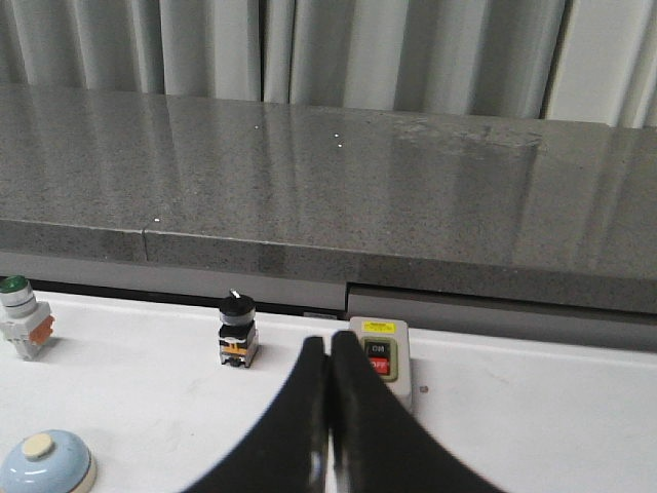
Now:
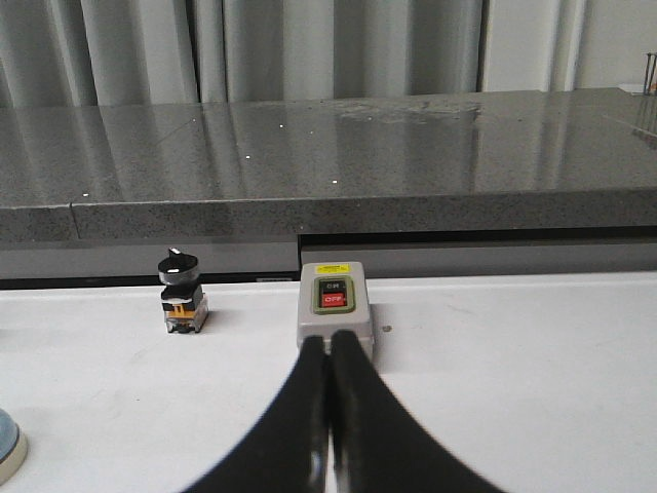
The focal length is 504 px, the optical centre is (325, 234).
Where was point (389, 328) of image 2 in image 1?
[426, 389]
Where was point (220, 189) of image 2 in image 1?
[279, 227]
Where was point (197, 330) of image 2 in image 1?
[247, 365]
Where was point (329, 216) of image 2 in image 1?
[379, 269]
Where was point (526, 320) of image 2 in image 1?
[559, 400]
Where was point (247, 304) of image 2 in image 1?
[294, 342]
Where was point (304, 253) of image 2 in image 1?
[351, 296]
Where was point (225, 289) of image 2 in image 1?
[274, 320]
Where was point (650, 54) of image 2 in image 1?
out of view
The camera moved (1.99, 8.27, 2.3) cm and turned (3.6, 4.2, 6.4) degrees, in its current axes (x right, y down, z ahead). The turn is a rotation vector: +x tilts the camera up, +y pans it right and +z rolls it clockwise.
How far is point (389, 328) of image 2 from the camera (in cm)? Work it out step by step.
In image 1: (426, 389)
Lens distortion: small
Without the rotation = (426, 389) rotated by (-3.6, -4.2, -6.4) degrees = (408, 412)
Parallax in y = 412 - 328 = 84 px
Pixels from centre = 412 - 234 = 178 px
Depth = (focal length × move down - pixels from centre × move ahead) / parallax = (504 × 8.27 - 178 × 2.3) / 84 = (4168.08 - 409.4) / 84 = 3758.68 / 84 = 44.7 cm
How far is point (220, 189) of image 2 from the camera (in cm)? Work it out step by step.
In image 1: (279, 227)
Lens distortion: small
Without the rotation = (279, 227) rotated by (-3.6, -4.2, -6.4) degrees = (243, 266)
Parallax in y = 266 - 189 = 77 px
Pixels from centre = 266 - 234 = 32 px
Depth = (focal length × move down - pixels from centre × move ahead) / parallax = (504 × 8.27 - 32 × 2.3) / 77 = (4168.08 - 73.6) / 77 = 4094.48 / 77 = 53.2 cm
